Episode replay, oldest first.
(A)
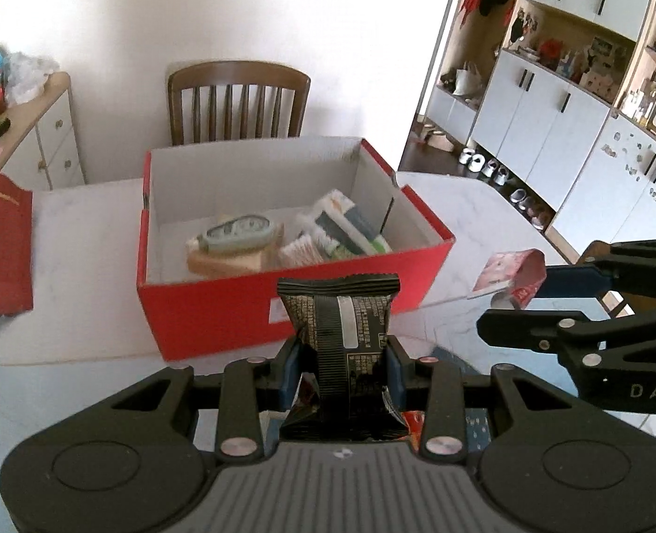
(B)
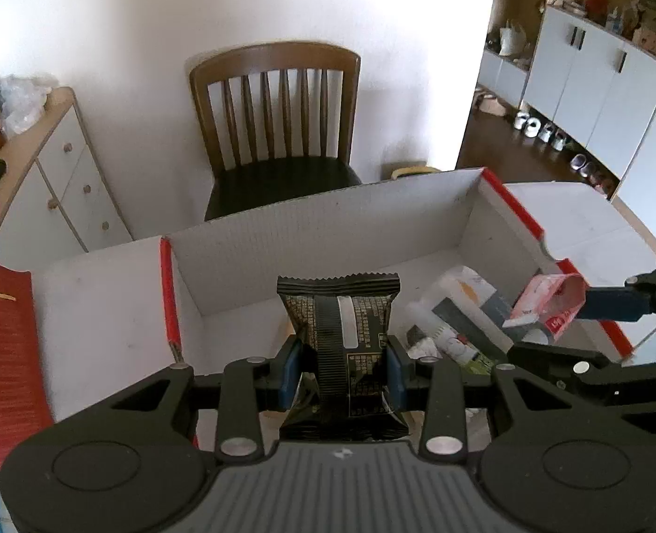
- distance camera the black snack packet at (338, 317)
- Its depth is about 144 millimeters.
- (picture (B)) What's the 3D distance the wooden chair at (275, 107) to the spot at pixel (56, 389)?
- About 901 millimeters.
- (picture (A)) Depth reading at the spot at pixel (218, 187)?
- 415 millimeters or so.
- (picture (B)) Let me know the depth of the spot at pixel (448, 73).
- Somewhere near 1006 millimeters.
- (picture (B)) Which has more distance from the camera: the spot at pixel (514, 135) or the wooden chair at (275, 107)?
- It would be the spot at pixel (514, 135).
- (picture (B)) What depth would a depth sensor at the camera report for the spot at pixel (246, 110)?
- The camera is 909 millimeters from the spot at pixel (246, 110).
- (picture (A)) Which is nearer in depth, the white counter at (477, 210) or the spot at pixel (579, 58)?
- The nearer one is the white counter at (477, 210).
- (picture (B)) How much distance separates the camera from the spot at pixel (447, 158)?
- 1318 millimeters, roughly.
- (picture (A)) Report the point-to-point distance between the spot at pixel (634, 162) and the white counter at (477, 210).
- They're about 1656 millimeters apart.
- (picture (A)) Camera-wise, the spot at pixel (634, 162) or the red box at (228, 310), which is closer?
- The red box at (228, 310) is nearer the lens.
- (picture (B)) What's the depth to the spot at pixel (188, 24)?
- 678 millimeters, roughly.
